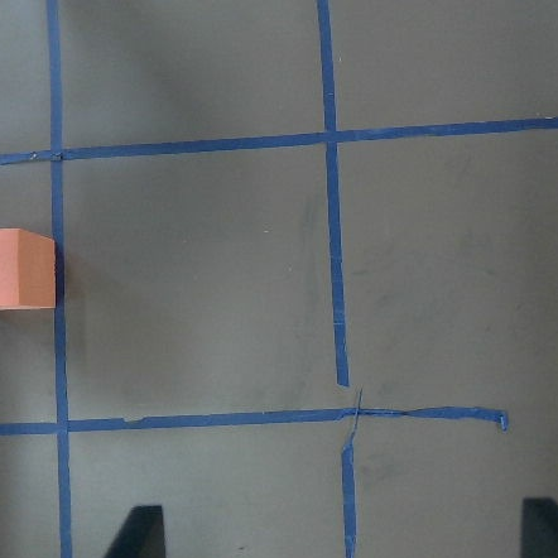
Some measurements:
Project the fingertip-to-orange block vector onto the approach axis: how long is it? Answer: 30.2 centimetres in the pointing direction.
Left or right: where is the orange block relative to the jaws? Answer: I'm going with left.
